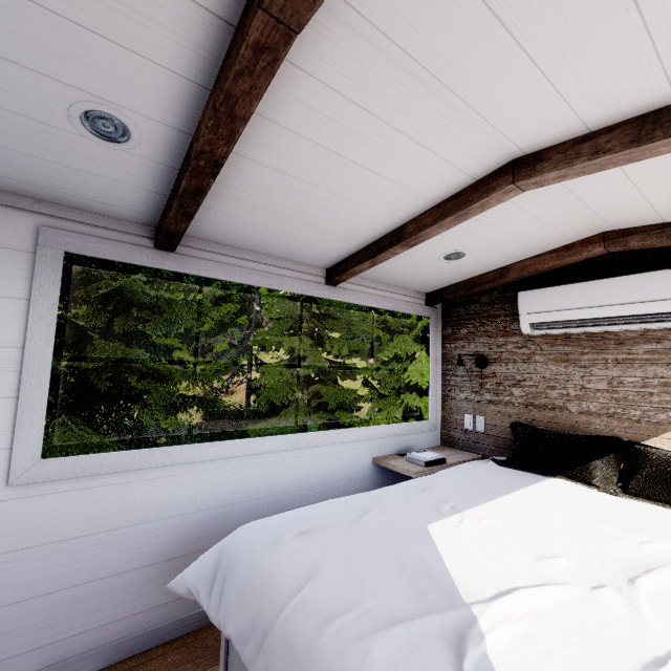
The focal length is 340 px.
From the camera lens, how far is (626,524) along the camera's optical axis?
151cm

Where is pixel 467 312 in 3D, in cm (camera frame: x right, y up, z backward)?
(122, 21, -311)

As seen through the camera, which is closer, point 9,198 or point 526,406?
point 9,198

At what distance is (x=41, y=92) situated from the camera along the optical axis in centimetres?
105

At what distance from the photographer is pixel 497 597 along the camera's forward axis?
3.23 ft

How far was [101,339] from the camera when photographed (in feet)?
23.6

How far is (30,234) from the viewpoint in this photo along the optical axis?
5.08 ft

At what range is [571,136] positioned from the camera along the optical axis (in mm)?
1242

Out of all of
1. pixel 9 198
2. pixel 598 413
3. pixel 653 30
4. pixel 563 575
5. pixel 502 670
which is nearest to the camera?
pixel 502 670

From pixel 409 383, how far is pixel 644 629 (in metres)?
11.2

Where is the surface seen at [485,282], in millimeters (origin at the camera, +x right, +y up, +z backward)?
(1217, 428, -2713)

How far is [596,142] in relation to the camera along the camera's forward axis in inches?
46.7

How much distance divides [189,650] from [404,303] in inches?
105

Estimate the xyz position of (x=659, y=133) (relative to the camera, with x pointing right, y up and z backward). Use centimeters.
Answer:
(101, 63, -105)

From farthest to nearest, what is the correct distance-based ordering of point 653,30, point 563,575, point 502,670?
point 563,575, point 653,30, point 502,670

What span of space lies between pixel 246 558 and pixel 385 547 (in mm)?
509

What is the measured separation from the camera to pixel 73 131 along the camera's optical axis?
120 centimetres

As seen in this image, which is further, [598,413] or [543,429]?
[543,429]

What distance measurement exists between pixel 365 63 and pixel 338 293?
1642mm

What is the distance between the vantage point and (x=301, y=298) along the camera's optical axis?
43.0ft

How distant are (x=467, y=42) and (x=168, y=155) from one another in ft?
3.62

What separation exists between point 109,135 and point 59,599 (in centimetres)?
201

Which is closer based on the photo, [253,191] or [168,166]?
[168,166]
